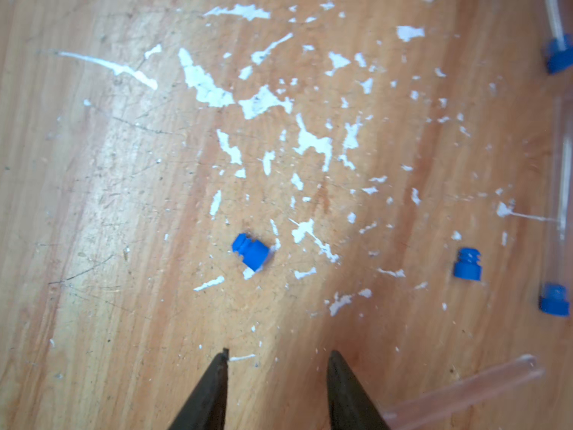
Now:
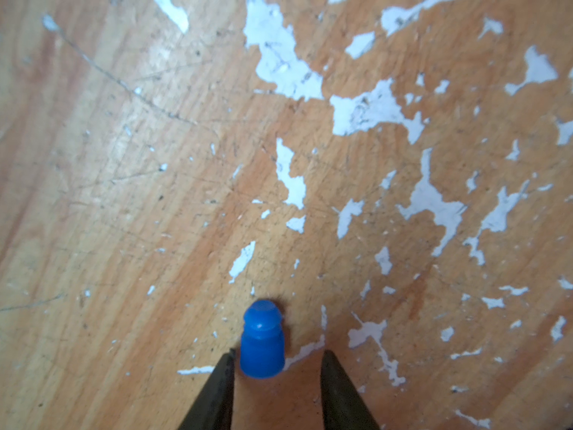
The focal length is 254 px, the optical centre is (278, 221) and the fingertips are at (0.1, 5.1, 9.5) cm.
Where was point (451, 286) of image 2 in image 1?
[342, 187]
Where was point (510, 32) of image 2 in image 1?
[317, 48]
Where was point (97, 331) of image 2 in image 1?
[138, 274]
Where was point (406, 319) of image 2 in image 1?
[323, 214]
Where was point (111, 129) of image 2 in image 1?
[127, 147]
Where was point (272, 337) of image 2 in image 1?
[251, 249]
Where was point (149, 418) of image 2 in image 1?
[183, 331]
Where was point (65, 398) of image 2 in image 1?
[124, 331]
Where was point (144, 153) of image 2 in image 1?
[146, 156]
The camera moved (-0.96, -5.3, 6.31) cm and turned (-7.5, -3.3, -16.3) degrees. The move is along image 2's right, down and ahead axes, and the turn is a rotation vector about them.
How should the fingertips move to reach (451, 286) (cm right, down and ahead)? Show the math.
Same point in image 1: (342, 187)
Lens distortion: small
Without the rotation = (342, 187) rotated by (7.5, 3.3, 16.3) degrees = (371, 174)
Parallax in y = 174 - 286 = -112 px
Pixels from centre = 174 - 221 = -47 px
Depth = (focal length * move down - pixels from centre * move ahead) / parallax = (254 * (-5.3) - (-47) * 6.31) / (-112) = (-1346.2 - (-296.57)) / (-112) = -1049.63 / (-112) = 9.4 cm
Right of the camera = (x - centre x) * depth / focal length = (451 - 278) * 9.4 / 254 = 6.4 cm
Down from the camera = (y - centre y) * depth / focal length = (286 - 221) * 9.4 / 254 = 2.4 cm
From the fingertips = (right, down, depth) - fingertips = (6.4, 2.4, 9.4) - (0.1, 5.1, 9.5) = (6.3, -2.7, -0.1) cm
Between the fingers? no
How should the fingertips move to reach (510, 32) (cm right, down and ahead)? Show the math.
Same point in image 1: (317, 48)
Lens distortion: small
Without the rotation = (317, 48) rotated by (7.5, 3.3, 16.3) degrees = (395, 14)
Parallax in x = 395 - 510 = -115 px
Pixels from centre = 395 - 278 = 117 px
Depth = (focal length * move right - pixels from centre * move ahead) / parallax = (254 * (-0.96) - 117 * 6.31) / (-115) = (-243.84 - 738.27) / (-115) = -982.11 / (-115) = 8.5 cm
Right of the camera: about 7.8 cm
Down from the camera: about -5.9 cm
From the fingertips = (right, down, depth) - fingertips = (7.8, -5.9, 8.5) - (0.1, 5.1, 9.5) = (7.7, -11.0, -1.0) cm
Between the fingers? no
